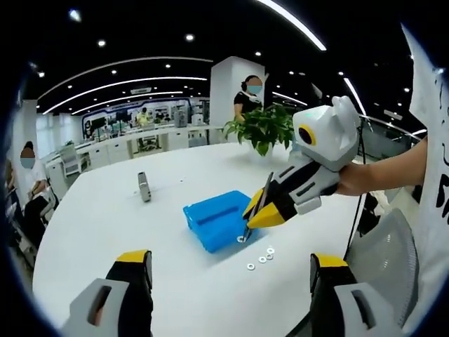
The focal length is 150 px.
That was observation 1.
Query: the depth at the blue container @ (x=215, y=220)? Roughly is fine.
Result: Maybe 15 in.
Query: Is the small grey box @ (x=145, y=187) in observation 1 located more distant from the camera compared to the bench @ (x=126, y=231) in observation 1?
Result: yes
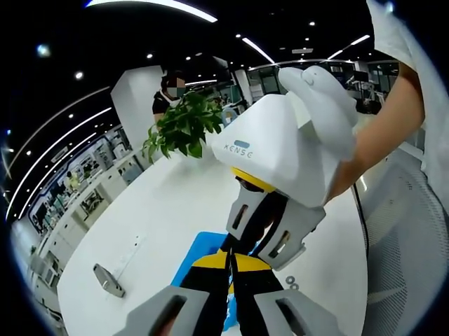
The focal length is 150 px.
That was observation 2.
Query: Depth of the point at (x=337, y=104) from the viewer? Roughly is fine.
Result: Roughly 2 in from the viewpoint.
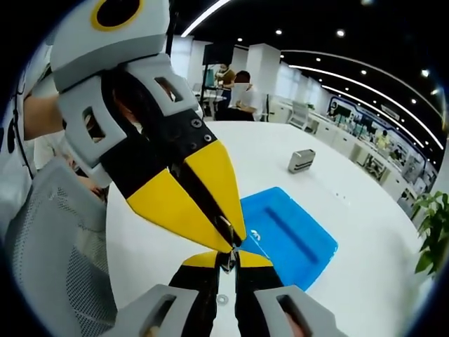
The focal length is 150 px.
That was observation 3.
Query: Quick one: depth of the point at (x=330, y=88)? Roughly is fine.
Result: The point at (x=330, y=88) sits about 158 in away.
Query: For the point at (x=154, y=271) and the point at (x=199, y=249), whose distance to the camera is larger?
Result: The point at (x=199, y=249) is farther.
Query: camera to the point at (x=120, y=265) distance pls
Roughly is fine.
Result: I'd say 6 in.
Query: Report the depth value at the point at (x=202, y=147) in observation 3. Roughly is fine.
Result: 3 in or so.
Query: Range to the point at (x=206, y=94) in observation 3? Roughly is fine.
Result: The point at (x=206, y=94) in observation 3 sits about 77 in away.
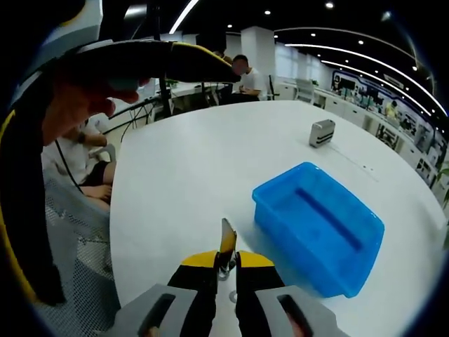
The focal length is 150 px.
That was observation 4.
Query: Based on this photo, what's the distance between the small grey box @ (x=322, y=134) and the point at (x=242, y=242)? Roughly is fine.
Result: About 14 in, straight-line.
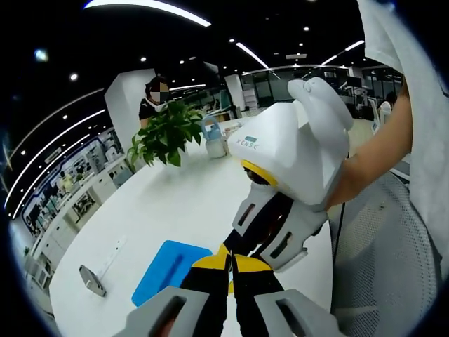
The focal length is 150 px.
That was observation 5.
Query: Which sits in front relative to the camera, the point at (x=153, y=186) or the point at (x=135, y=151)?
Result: The point at (x=135, y=151) is nearer the lens.
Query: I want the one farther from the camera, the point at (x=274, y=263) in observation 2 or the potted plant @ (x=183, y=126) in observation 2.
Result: The farther one is the potted plant @ (x=183, y=126) in observation 2.
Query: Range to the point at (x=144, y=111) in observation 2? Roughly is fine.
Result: 89 in from the camera.
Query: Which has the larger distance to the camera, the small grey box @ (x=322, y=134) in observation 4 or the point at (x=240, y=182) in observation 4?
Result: The small grey box @ (x=322, y=134) in observation 4 is deeper.
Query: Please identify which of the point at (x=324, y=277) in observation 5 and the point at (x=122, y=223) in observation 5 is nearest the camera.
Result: The point at (x=324, y=277) in observation 5, by the look of it.
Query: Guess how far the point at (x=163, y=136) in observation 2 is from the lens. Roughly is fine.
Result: 22 in from the camera.
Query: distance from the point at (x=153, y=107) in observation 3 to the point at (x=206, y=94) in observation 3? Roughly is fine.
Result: That's roughly 89 in.
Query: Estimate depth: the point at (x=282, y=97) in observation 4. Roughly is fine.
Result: 103 in.
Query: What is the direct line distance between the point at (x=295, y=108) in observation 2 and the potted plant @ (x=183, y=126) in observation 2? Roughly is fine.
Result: It comes to 20 in.
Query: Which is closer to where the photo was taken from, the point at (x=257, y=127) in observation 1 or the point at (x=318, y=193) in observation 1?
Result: The point at (x=318, y=193) in observation 1 is closer to the camera.
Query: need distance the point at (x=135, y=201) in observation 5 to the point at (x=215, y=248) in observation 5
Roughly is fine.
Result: 20 in or so.
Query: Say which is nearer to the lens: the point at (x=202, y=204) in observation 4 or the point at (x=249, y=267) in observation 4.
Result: Going with the point at (x=249, y=267) in observation 4.
